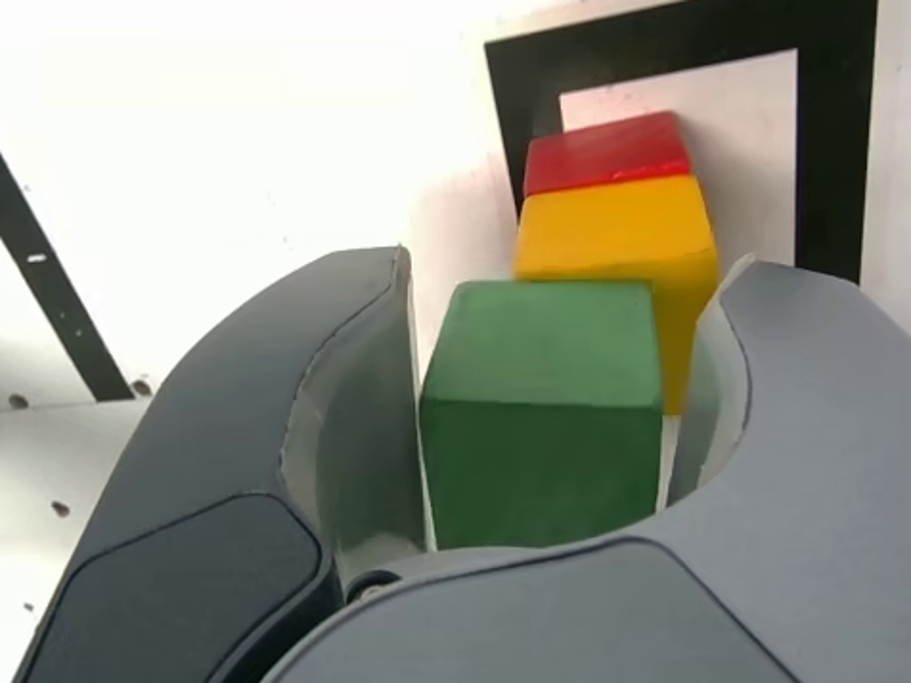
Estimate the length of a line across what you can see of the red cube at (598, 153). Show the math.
True size ≈ 4.0 cm
Endpoints: (528, 163), (683, 142)
Size in pixels = √((683 − 528)² + (163 − 142)²) = 156 px
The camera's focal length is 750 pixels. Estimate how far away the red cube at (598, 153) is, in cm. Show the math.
Distance from the camera = focal length × true size ÷ size in pixels = 750 × 4.0 ÷ 156 = 19.2 cm
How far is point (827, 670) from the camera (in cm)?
5.1
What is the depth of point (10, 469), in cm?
35.4
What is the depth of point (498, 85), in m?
0.212
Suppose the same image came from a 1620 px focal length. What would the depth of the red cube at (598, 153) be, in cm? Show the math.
Distance from the camera = focal length × true size ÷ size in pixels = 1620 × 4.0 ÷ 156 = 41.5 cm
